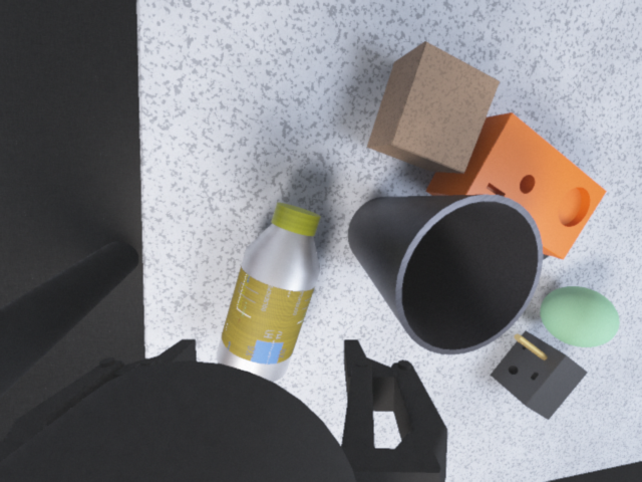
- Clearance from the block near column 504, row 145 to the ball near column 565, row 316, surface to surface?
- 0.06 metres
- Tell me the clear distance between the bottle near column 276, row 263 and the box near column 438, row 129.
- 0.06 metres
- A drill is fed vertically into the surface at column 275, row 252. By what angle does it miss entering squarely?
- 41°
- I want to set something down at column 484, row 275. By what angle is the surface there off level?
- 83°
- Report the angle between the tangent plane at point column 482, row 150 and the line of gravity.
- 0°
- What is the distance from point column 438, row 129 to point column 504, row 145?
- 0.05 metres
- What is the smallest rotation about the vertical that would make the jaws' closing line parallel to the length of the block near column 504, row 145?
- 28°
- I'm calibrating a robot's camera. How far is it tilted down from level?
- 69°
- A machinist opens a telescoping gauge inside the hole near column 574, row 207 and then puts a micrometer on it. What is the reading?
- 0.03 metres
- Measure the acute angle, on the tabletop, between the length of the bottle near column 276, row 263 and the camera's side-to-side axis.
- 71°
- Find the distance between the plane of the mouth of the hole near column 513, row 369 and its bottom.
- 0.01 metres
